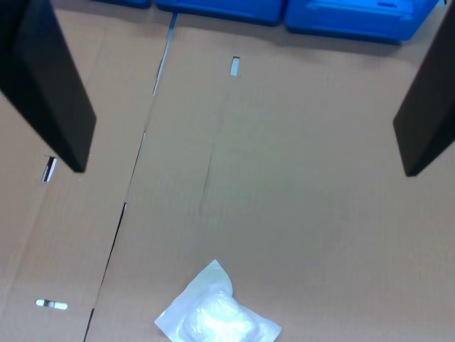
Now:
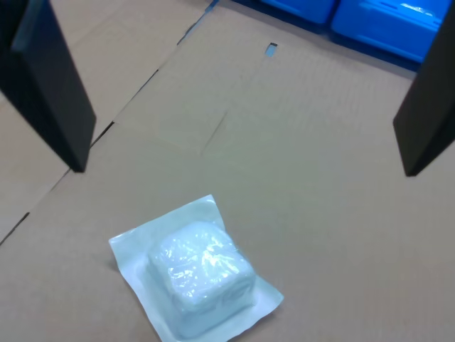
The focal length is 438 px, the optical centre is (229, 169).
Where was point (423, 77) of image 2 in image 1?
on the gripper
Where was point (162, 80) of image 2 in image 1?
[151, 143]
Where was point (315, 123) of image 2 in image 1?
[286, 143]
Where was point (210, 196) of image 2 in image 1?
[216, 261]
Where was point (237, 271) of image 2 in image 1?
[245, 331]
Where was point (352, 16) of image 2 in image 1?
[302, 13]
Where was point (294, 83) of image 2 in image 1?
[262, 101]
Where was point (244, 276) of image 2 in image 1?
[250, 332]
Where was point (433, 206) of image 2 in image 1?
[391, 198]
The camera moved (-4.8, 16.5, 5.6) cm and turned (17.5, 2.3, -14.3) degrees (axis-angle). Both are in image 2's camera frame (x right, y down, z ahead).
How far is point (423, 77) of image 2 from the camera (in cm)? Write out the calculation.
In image 1: it moves with the camera, so can't triangulate
Estimated depth ≈ 10.4 cm
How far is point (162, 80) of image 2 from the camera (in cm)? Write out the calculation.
In image 1: (151, 143)
Lens distortion: small
With the camera's turn undone = (151, 143) rotated by (-17.5, -2.3, 14.3) degrees = (123, 256)
Shift in y = 256 − 80 = 176 px
Pixels from centre = 256 − 169 = 87 px
Depth = (focal length × move down − pixels from centre × move ahead) ÷ shift = (438 × 16.5 − 87 × 5.6) ÷ 176 = (7227 − 487.2) ÷ 176 = 6739.8 ÷ 176 = 38.3 cm
